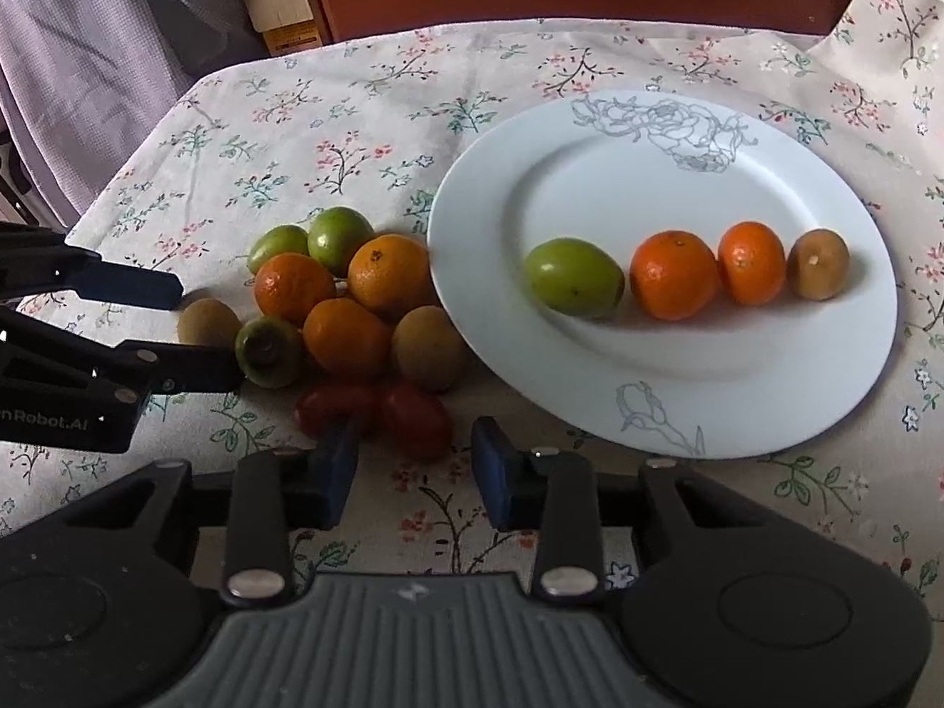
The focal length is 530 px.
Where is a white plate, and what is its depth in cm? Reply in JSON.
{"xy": [611, 169], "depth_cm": 23.6}
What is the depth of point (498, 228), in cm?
21.8
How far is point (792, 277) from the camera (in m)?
0.165
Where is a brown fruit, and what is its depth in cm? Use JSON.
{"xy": [820, 256], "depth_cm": 15.4}
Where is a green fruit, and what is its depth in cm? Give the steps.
Location: (571, 275)
Edge pixels: (556, 311), (590, 243)
Span in the image = sqrt((590 - 556)^2 + (311 - 243)^2) = 76 px
True span: about 2.6 cm
Depth = focal length * true span / span in the image = 530 * 2.6 / 76 = 18.1 cm
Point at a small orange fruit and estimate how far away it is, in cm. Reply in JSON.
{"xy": [674, 278], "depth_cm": 16.4}
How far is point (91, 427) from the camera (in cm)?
12.5
